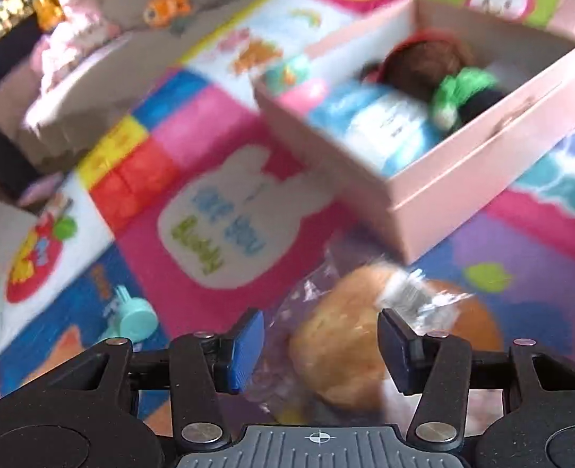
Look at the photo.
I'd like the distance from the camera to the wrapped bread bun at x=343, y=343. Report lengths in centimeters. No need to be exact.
17 centimeters
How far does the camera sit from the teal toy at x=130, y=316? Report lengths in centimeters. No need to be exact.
25 centimeters
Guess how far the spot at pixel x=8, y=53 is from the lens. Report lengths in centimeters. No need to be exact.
163 centimeters
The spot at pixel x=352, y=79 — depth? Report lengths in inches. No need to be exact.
14 inches
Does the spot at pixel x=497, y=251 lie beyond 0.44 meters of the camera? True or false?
false
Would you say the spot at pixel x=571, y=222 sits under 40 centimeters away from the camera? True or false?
true
